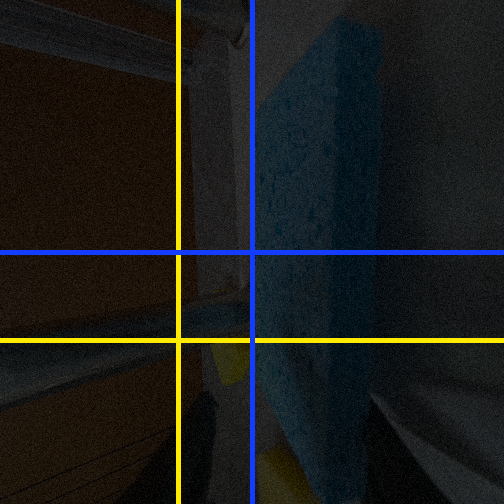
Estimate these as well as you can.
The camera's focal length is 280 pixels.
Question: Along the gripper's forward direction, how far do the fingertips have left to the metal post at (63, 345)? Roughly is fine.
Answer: approx. 1 inch

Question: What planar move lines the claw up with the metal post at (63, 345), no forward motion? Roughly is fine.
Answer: left by 3 inches, up by 0 inches

